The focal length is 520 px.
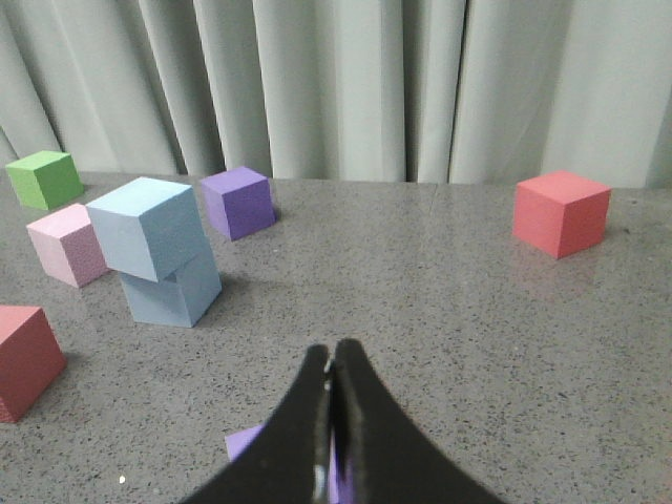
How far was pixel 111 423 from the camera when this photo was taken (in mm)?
374

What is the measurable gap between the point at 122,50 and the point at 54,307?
15.60 inches

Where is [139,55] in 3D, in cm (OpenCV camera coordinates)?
(-27.6, -26.4, 74.4)

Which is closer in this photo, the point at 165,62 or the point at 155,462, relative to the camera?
the point at 155,462

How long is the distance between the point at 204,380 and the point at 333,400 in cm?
33.8

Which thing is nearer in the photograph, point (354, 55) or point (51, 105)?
point (354, 55)

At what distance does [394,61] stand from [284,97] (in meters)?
0.16

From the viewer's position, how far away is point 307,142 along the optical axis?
0.74 m

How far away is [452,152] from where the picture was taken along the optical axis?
0.68 meters

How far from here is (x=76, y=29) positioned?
2.382ft

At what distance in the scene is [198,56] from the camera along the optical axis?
0.75 m

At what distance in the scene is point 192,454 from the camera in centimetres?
34.4

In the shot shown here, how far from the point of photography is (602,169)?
2.114 feet

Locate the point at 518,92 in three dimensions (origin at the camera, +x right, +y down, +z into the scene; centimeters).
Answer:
(22.4, -17.8, 63.0)

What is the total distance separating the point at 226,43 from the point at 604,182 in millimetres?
524

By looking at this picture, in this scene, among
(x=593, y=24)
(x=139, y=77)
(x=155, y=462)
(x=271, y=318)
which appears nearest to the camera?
(x=155, y=462)

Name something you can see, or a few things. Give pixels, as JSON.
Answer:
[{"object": "purple cube", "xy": [247, 441]}]

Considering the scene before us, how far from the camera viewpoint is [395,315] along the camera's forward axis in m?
0.45
